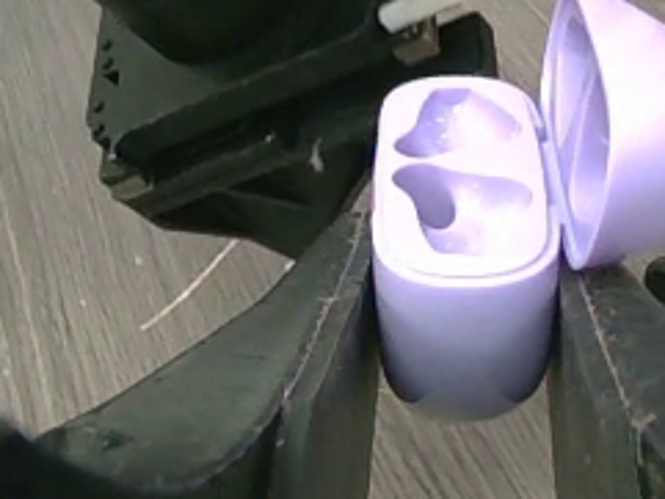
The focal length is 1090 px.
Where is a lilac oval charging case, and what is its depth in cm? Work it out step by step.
Pixel: (498, 183)
Edges: (381, 331), (660, 22)
Size in the image = √((660 - 381)² + (331 - 22)²) = 416 px
Physical size ≈ 4.5 cm
Depth = focal length × physical size / size in the image = 1090 × 4.5 / 416 = 11.8 cm
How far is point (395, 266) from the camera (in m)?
0.111
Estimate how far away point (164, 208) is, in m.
0.266
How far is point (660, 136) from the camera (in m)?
0.110
